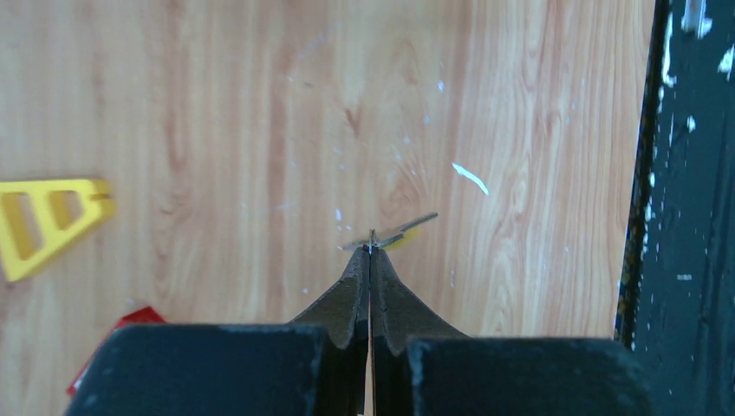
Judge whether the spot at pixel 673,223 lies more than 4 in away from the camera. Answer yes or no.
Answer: yes
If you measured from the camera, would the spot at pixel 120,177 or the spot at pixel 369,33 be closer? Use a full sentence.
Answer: In this photo, of the spot at pixel 120,177 and the spot at pixel 369,33, the one closer to the camera is the spot at pixel 369,33.
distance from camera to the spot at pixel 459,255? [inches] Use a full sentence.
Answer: In this image, the depth of the spot at pixel 459,255 is roughly 11.3 in.
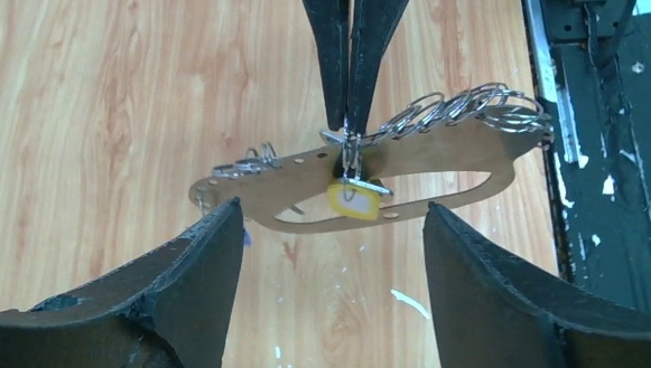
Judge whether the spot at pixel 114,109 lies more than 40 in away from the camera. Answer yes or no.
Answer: no
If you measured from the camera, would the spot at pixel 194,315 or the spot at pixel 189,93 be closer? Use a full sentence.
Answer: In this photo, of the spot at pixel 194,315 and the spot at pixel 189,93, the one closer to the camera is the spot at pixel 194,315.
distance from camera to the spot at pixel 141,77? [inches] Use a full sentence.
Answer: In this image, the depth of the spot at pixel 141,77 is roughly 17.7 in.
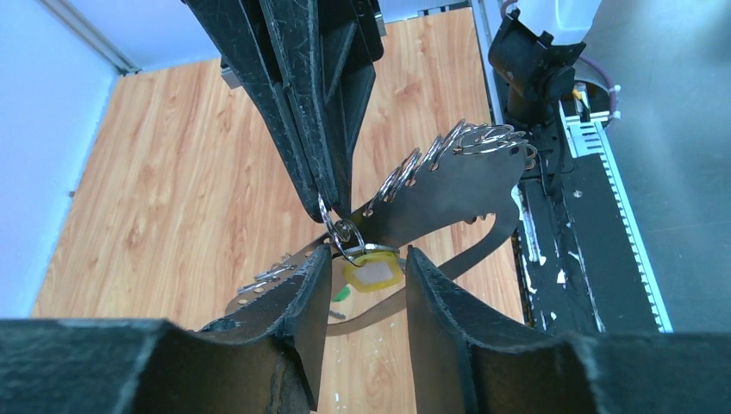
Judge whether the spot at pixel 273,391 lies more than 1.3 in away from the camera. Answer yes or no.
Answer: yes
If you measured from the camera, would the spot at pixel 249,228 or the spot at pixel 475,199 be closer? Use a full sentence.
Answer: In this photo, of the spot at pixel 249,228 and the spot at pixel 475,199, the one closer to the camera is the spot at pixel 475,199.
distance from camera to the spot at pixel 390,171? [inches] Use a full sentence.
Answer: In this image, the depth of the spot at pixel 390,171 is roughly 20.6 in.
